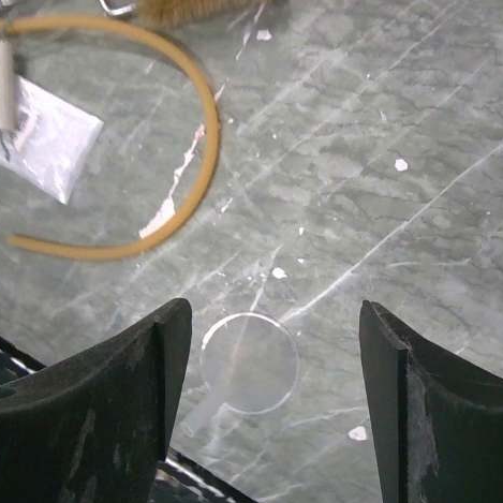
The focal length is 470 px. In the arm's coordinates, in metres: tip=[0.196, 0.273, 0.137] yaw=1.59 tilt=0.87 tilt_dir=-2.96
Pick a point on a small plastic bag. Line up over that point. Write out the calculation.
Small plastic bag: at (33, 134)
Where the gripper would land: (323, 283)
Gap right in the image ≈ -0.190 m
Gap up in the image ≈ 0.095 m
Image right, in the arm's axes = (cos(yaw), sin(yaw)) = (cos(1.59), sin(1.59)) = (-0.019, 1.000)
Image up, in the arm's axes = (-sin(yaw), cos(yaw)) = (-1.000, -0.019)
Move = gap right × image right + gap up × image up = -0.190 × (-0.019, 1.000) + 0.095 × (-1.000, -0.019) = (-0.091, -0.192) m
Goal = tip + move = (0.196, 0.273) + (-0.091, -0.192) = (0.105, 0.081) m
Length of the move = √((-0.091)² + (-0.192)²) = 0.212 m
Lined up to begin with (within 0.02 m)? 0.212 ≥ 0.02, so no
